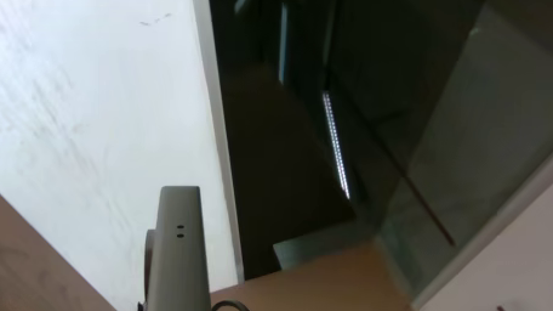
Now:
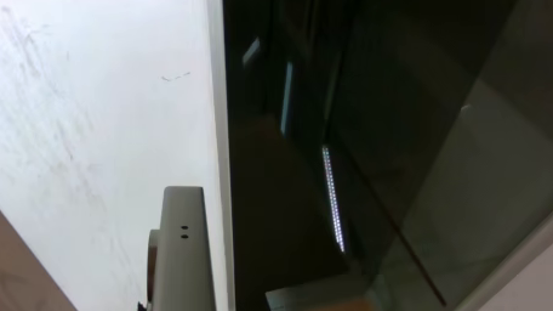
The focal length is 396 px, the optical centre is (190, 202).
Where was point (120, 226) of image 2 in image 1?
[115, 189]
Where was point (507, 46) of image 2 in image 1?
out of view
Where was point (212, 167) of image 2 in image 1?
[205, 118]
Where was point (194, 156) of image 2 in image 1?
[185, 107]
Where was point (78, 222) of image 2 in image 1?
[71, 188]
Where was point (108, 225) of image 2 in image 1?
[103, 188]
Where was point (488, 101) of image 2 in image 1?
[497, 25]
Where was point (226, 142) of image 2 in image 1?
[217, 90]
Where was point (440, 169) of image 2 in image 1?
[446, 105]
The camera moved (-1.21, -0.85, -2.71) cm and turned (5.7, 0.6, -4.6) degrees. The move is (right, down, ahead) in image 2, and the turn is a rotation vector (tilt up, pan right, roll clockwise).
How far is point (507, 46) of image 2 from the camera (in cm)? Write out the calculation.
In image 1: out of view, so can't triangulate
Depth by eye ≈ 95.1 cm
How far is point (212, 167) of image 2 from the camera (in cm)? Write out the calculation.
In image 1: (205, 118)
Lens distortion: small
Without the rotation = (205, 118) rotated by (-5.7, -0.6, 4.6) degrees = (206, 160)
Disparity in y = 160 − 167 = -7 px, too small to triangulate
Depth by eye ≈ 65.1 cm
